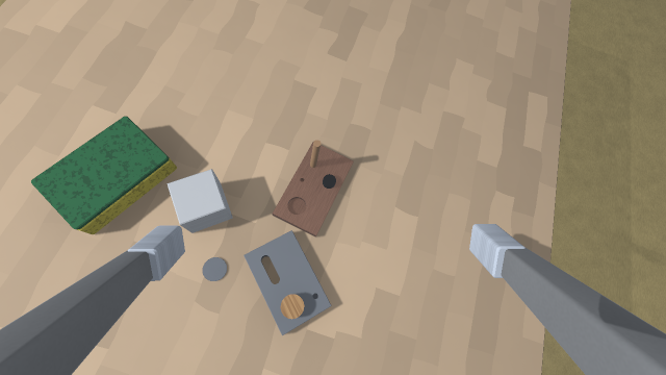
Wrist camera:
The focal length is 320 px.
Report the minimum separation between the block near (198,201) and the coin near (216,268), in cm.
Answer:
3.2 cm
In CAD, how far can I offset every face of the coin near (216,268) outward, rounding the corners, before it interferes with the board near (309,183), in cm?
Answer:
6.7 cm
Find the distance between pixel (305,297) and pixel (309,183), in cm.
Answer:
12.0 cm
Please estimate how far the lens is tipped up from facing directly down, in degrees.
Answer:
20°
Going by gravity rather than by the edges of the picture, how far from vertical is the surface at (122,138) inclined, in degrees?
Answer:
90°
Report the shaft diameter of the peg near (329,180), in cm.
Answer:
1.5 cm
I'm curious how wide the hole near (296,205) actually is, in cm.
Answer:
2.0 cm
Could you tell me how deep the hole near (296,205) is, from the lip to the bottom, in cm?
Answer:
0.5 cm
